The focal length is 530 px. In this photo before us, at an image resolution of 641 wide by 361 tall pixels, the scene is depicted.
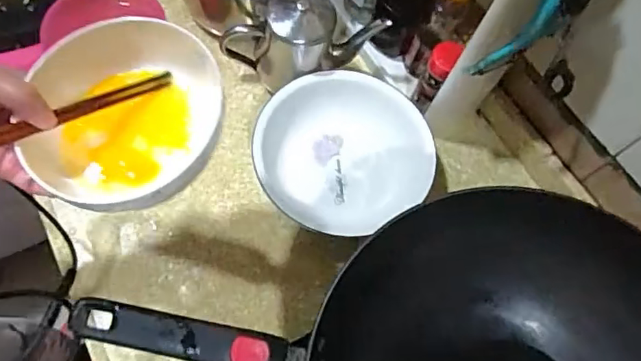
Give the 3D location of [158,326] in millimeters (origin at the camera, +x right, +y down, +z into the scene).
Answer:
(-132, 116, 426)

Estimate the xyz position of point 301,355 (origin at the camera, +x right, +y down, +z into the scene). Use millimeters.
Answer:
(-19, 148, 469)

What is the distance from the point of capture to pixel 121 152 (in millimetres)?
411

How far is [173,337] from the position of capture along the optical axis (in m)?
0.428

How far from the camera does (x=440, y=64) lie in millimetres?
647

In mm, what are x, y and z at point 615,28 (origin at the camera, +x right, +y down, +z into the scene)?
(288, -152, 544)

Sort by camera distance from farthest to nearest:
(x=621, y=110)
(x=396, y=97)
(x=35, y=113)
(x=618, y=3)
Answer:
1. (x=396, y=97)
2. (x=621, y=110)
3. (x=618, y=3)
4. (x=35, y=113)

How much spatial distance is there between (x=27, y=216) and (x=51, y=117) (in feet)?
2.494

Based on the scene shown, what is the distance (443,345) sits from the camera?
0.547 metres

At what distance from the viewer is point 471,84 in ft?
2.424

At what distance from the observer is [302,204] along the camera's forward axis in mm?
667

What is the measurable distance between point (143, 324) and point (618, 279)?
0.436m

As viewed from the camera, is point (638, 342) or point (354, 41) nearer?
point (638, 342)

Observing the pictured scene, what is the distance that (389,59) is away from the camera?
2.545 feet

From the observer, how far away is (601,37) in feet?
1.843

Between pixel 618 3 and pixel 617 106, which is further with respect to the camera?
pixel 617 106

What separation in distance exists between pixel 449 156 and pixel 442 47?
154mm

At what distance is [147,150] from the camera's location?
0.416m

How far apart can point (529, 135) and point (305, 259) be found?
1.092ft

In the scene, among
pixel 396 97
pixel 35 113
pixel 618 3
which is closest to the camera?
pixel 35 113

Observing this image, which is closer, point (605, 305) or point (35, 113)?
point (35, 113)

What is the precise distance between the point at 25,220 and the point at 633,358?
3.243 ft

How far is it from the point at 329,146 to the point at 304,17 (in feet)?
0.557
